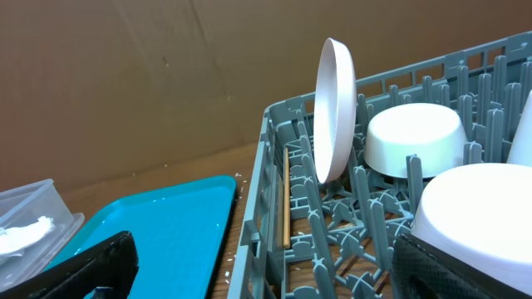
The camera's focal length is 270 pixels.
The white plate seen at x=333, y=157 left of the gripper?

No

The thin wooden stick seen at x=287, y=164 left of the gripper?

No

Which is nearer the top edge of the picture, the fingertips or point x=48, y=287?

The fingertips are nearer the top of the picture than point x=48, y=287.

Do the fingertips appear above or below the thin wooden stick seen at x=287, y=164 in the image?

The fingertips appear below the thin wooden stick seen at x=287, y=164 in the image.

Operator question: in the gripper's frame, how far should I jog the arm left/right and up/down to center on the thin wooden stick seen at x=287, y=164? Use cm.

The gripper should go 3.8 centimeters to the right and 14.8 centimeters down.

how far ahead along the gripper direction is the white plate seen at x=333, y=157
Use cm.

18.3 centimeters.

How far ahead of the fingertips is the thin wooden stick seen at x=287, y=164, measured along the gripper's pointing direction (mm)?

341 millimeters ahead.

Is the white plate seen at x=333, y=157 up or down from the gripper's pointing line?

In the gripper's own frame, pointing straight at the white plate seen at x=333, y=157 requires the gripper to move down.

